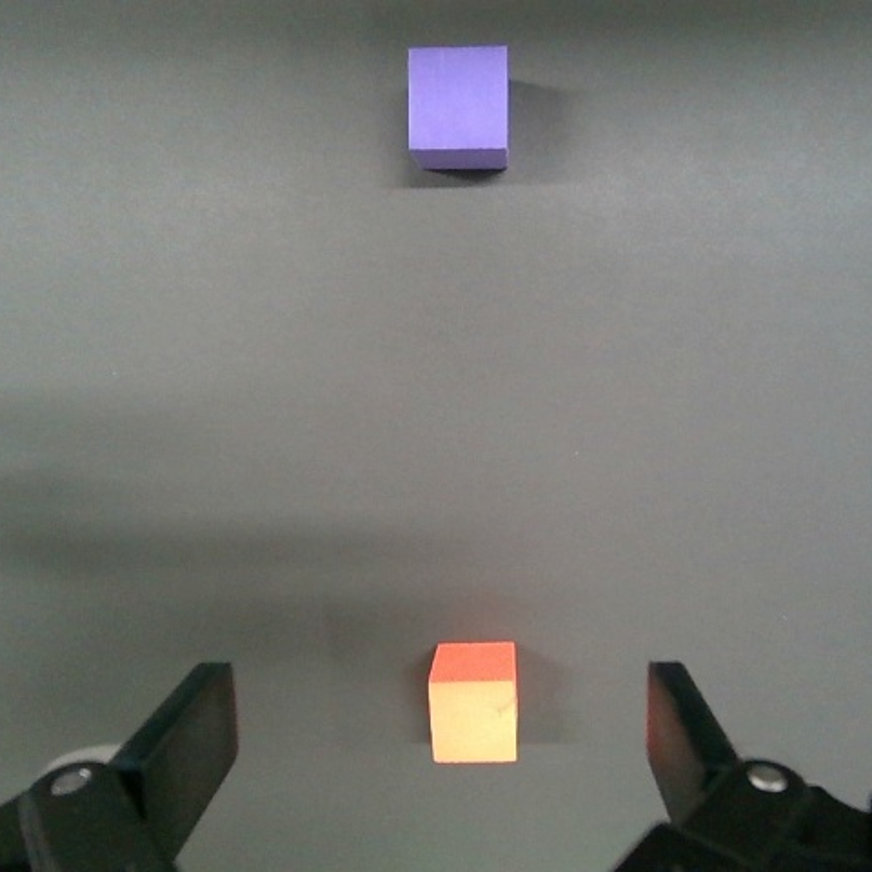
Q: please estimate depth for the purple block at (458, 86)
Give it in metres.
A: 0.436 metres from the camera.
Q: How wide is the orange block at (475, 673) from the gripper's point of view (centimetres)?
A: I'd estimate 6.3 centimetres.
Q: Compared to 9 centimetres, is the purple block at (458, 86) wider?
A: No.
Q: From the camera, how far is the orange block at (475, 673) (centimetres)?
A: The camera is 51.2 centimetres from the orange block at (475, 673).
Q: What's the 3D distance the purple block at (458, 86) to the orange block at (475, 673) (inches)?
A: About 15.7 inches.
